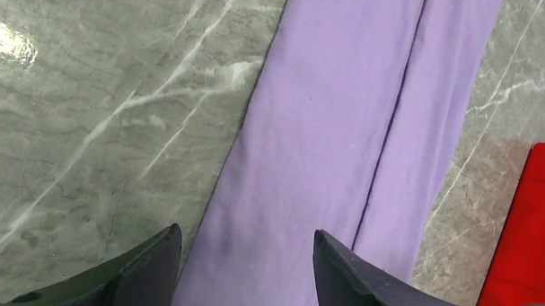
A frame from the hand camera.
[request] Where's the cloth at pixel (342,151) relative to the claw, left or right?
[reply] right
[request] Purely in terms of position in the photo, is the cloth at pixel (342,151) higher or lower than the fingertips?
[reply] higher
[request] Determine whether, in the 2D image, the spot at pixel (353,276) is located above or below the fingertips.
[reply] below
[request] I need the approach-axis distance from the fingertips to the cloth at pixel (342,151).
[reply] roughly 0.113 metres
